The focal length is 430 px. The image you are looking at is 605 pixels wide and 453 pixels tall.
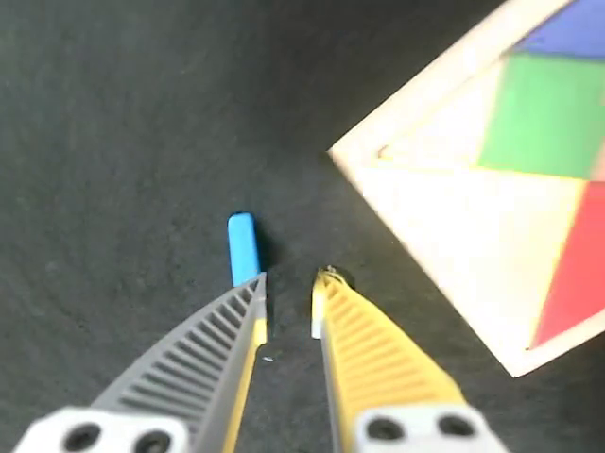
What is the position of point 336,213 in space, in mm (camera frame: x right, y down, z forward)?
(17, -3, 163)

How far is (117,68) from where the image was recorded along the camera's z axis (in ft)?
0.486

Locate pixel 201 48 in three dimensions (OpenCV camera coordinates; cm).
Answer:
(-3.0, -5.8, 14.4)

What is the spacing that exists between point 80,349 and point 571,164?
209 millimetres

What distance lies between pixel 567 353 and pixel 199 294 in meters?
0.152

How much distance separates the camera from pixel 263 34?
141 mm

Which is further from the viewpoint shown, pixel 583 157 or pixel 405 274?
pixel 405 274

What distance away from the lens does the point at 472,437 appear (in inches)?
2.80

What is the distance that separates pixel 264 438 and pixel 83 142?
0.489ft

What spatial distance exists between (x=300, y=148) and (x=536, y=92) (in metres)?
0.078

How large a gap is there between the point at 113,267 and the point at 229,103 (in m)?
0.084

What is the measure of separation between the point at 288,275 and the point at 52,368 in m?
0.121

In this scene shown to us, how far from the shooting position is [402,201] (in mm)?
151

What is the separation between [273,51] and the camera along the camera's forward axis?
14.3 cm

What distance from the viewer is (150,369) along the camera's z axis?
0.088 m

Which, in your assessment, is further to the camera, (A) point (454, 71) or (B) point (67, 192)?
(B) point (67, 192)

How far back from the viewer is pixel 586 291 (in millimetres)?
159

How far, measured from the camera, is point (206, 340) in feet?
0.318

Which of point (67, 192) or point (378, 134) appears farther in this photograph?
point (67, 192)

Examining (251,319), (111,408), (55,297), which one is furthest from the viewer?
(55,297)

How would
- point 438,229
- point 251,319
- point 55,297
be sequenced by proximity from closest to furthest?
point 251,319 → point 438,229 → point 55,297

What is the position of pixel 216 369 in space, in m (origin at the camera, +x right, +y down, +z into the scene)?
(-0.016, 0.031, 0.089)

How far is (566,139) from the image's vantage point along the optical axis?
142 millimetres
